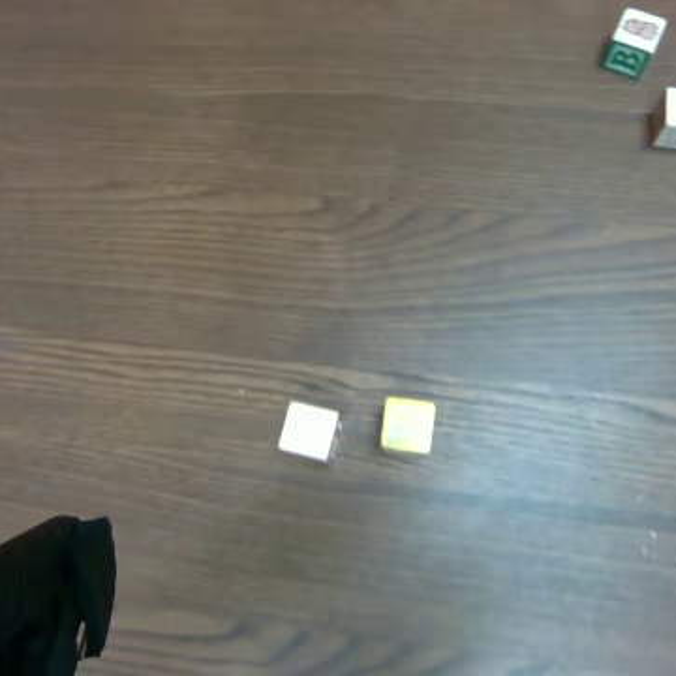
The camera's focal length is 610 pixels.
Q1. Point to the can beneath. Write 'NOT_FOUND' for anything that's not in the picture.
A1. NOT_FOUND

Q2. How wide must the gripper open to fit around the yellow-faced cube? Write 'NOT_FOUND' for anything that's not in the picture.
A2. 3.1 cm

